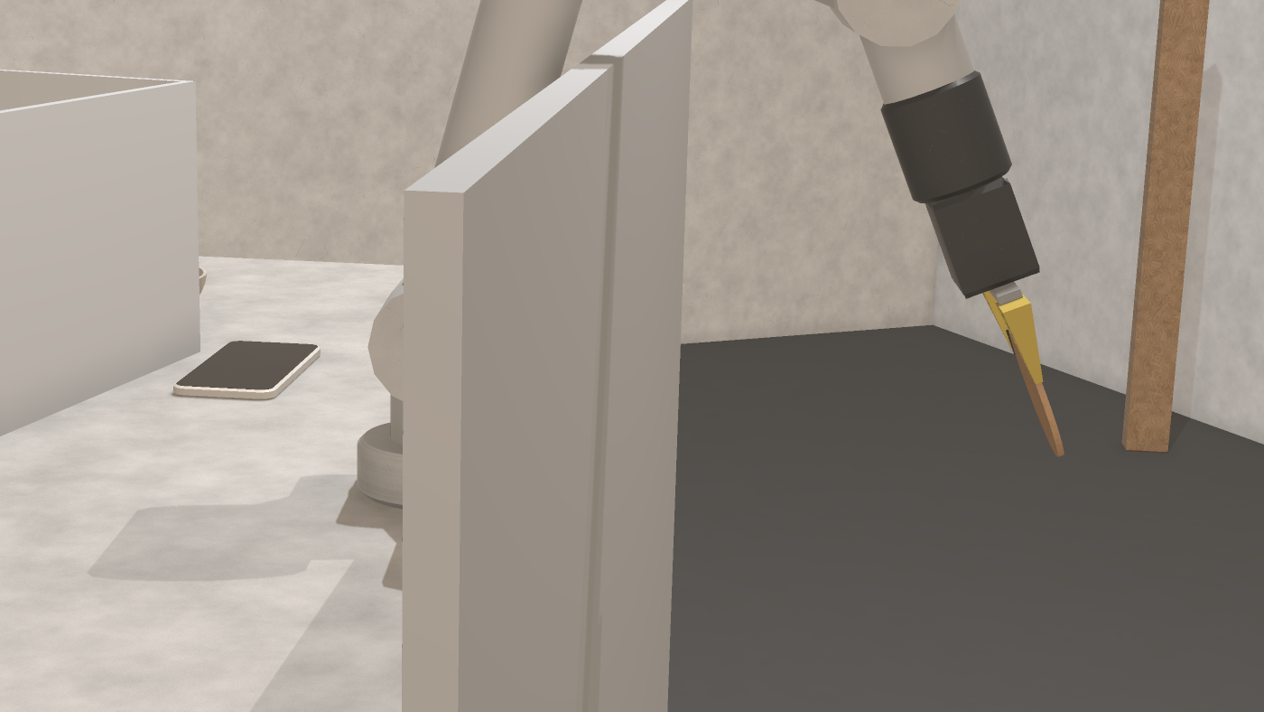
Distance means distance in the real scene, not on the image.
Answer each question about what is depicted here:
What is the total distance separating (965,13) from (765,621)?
2627mm

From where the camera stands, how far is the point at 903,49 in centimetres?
121.4

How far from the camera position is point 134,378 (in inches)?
61.18

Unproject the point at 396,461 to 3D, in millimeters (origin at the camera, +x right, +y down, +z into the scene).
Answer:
(-145, 65, 1243)

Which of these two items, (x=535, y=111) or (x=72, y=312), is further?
(x=72, y=312)

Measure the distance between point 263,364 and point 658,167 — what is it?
1.140ft

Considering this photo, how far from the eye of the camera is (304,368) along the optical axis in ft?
5.236

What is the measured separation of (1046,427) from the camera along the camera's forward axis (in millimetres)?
1273

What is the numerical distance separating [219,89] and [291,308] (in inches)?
119.17

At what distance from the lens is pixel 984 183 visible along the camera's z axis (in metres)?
1.226

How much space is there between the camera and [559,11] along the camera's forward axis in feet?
3.951

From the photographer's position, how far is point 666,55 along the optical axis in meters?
1.637

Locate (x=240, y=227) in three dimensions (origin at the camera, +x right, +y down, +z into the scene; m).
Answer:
(-0.933, -0.307, 4.819)

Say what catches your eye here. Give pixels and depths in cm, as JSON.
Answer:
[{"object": "phone", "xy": [247, 370], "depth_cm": 155.7}]

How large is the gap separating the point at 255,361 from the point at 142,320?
0.093 metres

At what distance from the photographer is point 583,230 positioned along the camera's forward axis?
105.6cm

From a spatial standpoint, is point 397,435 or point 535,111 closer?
point 535,111

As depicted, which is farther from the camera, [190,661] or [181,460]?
[181,460]
